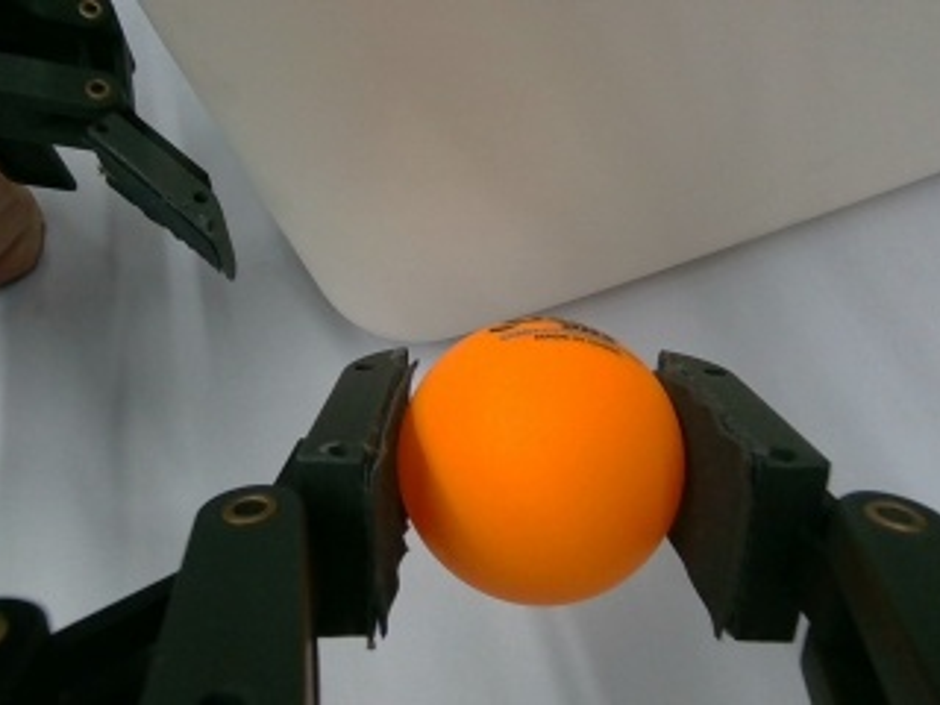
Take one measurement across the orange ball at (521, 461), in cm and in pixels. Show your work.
Real size: about 3.3 cm
Edge pixels: (400, 461), (685, 461)
Apparent size = 685 - 400 = 285 px
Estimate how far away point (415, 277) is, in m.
0.158
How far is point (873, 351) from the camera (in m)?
0.180
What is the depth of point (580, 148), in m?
0.132
